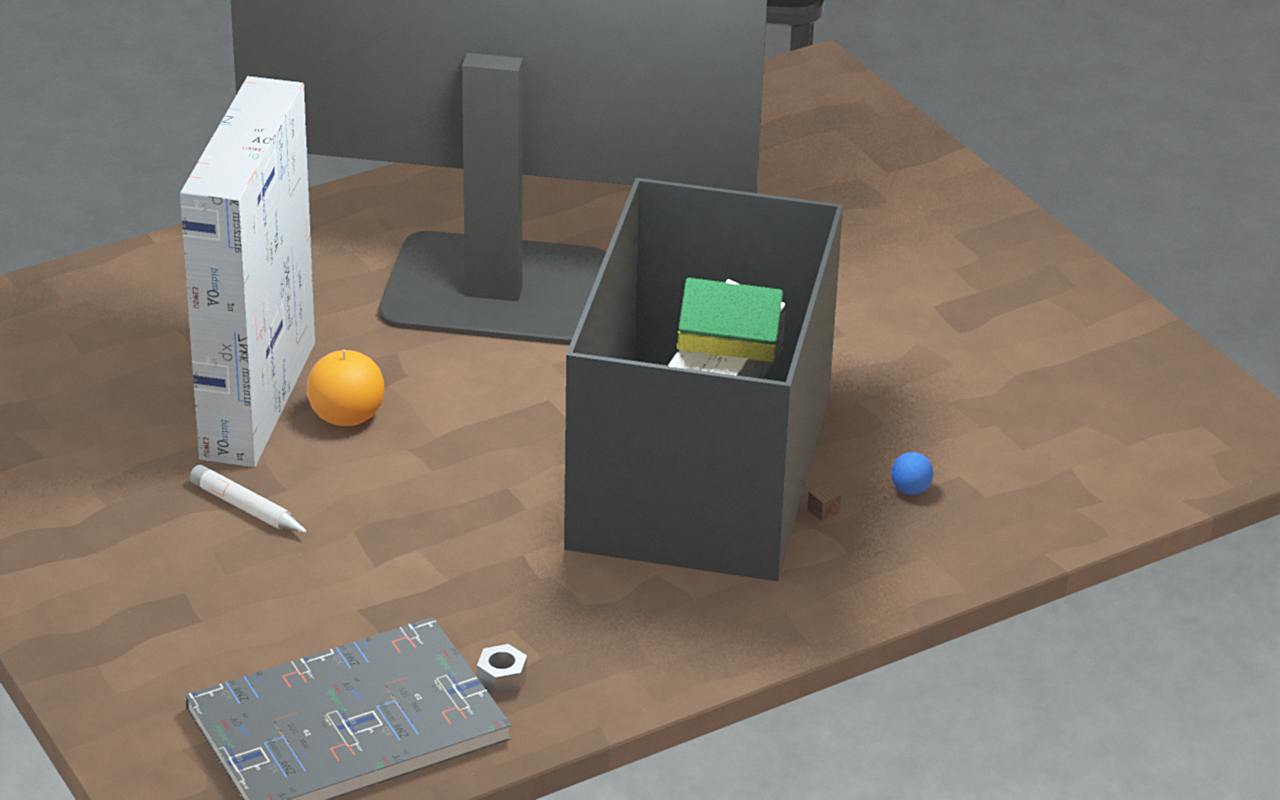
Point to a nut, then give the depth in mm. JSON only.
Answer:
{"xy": [505, 662], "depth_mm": 2830}

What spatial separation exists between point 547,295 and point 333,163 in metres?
1.769

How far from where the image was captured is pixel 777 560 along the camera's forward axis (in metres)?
2.927

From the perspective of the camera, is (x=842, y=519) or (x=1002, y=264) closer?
(x=842, y=519)

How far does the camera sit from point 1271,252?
4.853m

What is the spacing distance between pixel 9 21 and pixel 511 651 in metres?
2.801

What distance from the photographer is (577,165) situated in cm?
320.3

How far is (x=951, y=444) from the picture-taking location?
3115 millimetres

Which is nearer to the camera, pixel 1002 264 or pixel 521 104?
pixel 521 104

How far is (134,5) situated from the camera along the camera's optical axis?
211.80 inches

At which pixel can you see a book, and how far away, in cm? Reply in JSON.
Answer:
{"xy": [348, 716], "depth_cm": 275.5}

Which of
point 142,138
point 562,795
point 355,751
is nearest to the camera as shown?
point 355,751

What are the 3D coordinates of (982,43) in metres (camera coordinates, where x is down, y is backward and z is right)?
(-0.590, -5.342, 0.566)

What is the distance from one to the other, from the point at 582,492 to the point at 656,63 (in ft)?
1.503

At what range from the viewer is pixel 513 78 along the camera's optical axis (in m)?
3.123

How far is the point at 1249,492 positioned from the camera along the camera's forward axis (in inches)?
120.65

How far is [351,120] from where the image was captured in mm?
3210

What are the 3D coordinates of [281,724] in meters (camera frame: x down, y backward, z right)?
(0.276, -2.745, -0.305)

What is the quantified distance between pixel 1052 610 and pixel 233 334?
153.2 centimetres
